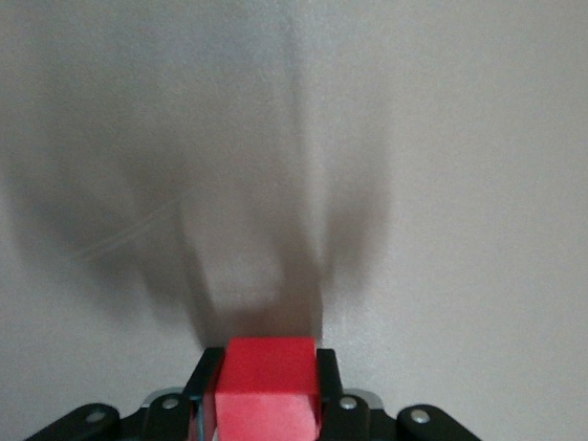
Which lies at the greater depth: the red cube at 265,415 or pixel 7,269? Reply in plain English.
Of the pair the red cube at 265,415 and pixel 7,269, the one farther out is pixel 7,269.

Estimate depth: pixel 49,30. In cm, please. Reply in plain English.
From the viewpoint of this photo, pixel 49,30 is 13.9 cm away.

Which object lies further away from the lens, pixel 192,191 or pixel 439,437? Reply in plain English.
Seen from the camera, of pixel 192,191 and pixel 439,437 the further one is pixel 192,191.

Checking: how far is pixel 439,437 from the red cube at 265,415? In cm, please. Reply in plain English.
The real-world distance between pixel 439,437 and the red cube at 265,415 is approximately 5.5 cm.

